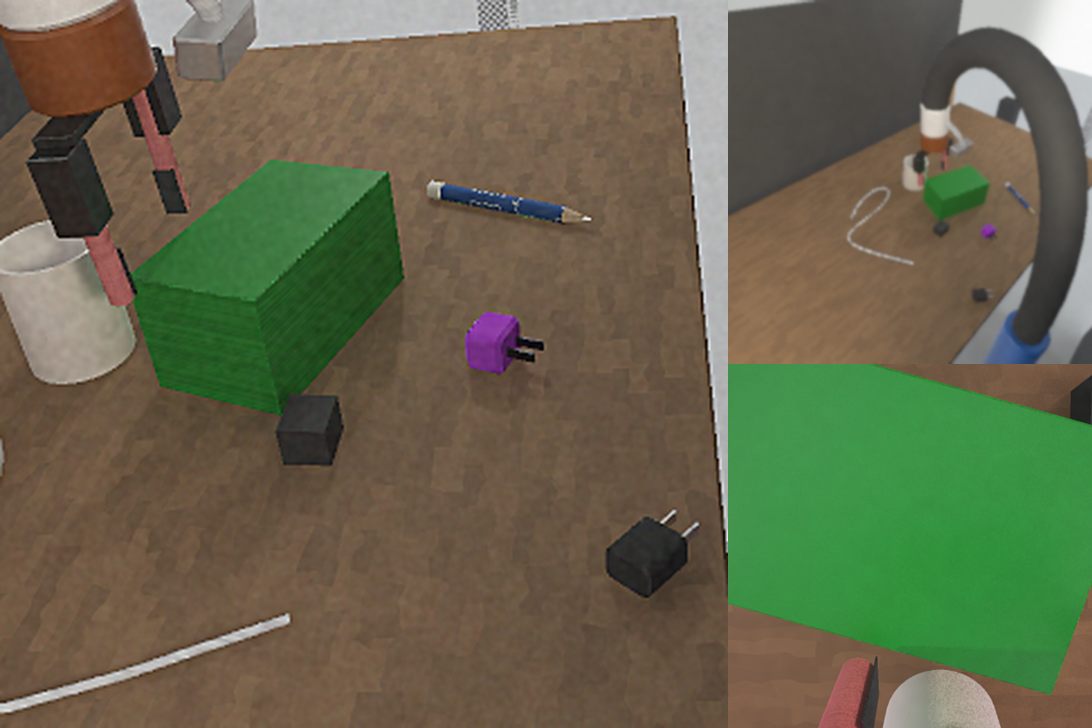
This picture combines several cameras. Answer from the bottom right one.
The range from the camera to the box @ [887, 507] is 4.4in.
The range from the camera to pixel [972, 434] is 4.2in.
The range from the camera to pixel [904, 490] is 4.3in.
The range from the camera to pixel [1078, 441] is 4.1in.
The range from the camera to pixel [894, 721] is 6.9in.
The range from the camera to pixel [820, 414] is 4.2in.
